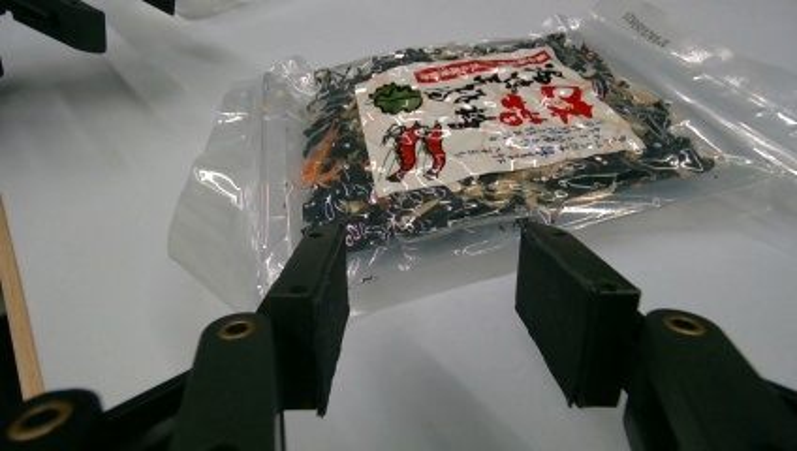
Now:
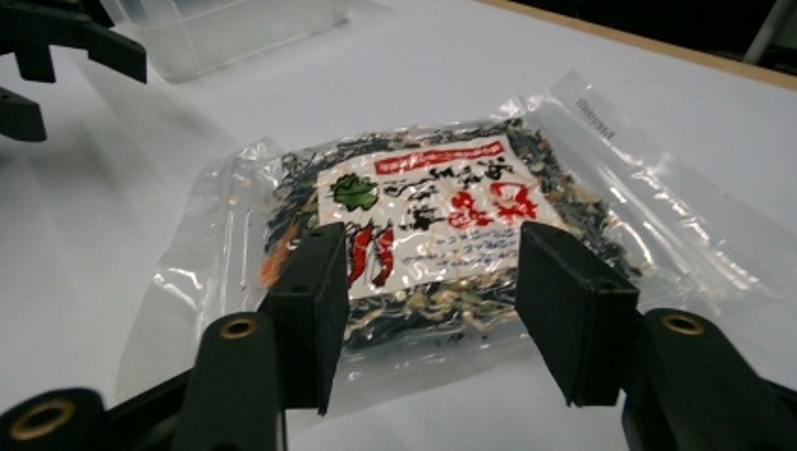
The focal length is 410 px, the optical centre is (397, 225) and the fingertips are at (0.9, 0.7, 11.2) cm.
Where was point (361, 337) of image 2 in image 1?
[418, 225]
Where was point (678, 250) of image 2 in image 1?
[756, 139]
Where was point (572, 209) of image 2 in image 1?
[630, 108]
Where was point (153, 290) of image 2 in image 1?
[191, 184]
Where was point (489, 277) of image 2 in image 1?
[550, 168]
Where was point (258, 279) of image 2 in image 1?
[300, 177]
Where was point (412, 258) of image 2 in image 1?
[465, 152]
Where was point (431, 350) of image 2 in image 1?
[495, 234]
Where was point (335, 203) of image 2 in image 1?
[376, 108]
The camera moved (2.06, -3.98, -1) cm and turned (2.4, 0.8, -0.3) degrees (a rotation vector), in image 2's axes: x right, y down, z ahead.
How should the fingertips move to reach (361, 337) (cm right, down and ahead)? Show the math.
Match in image 1: (418, 225)
Lens distortion: small
Corrected for the turn = (418, 225) rotated by (-2.4, -0.8, 0.3) degrees = (412, 242)
Parallax in y = 242 - 337 = -95 px
Pixels from centre = 242 - 225 = 17 px
Depth = (focal length * move down - pixels from centre * move ahead) / parallax = (410 * (-3.98) - 17 * (-1)) / (-95) = (-1631.8 - (-17)) / (-95) = -1614.8 / (-95) = 17.0 cm
Right of the camera = (x - centre x) * depth / focal length = (361 - 397) * 17.0 / 410 = -1.5 cm
Down from the camera = (y - centre y) * depth / focal length = (337 - 225) * 17.0 / 410 = 4.6 cm
Offset = (right, down, depth) - fingertips = (-1.5, 4.6, 17.0) - (0.9, 0.7, 11.2) = (-2.4, 3.9, 5.8) cm
Between the fingers? no
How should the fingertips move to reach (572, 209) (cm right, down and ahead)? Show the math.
Match in image 1: (630, 108)
Lens distortion: small
Corrected for the turn = (630, 108) rotated by (-2.4, -0.8, 0.3) degrees = (621, 128)
Parallax in y = 128 - 209 = -81 px
Pixels from centre = 128 - 225 = -97 px
Depth = (focal length * move down - pixels from centre * move ahead) / parallax = (410 * (-3.98) - (-97) * (-1)) / (-81) = (-1631.8 - 97) / (-81) = -1728.8 / (-81) = 21.3 cm
Right of the camera = (x - centre x) * depth / focal length = (572 - 397) * 21.3 / 410 = 9.1 cm
Down from the camera = (y - centre y) * depth / focal length = (209 - 225) * 21.3 / 410 = -0.8 cm
Offset = (right, down, depth) - fingertips = (9.1, -0.8, 21.3) - (0.9, 0.7, 11.2) = (8.2, -1.5, 10.1) cm
Between the fingers? no
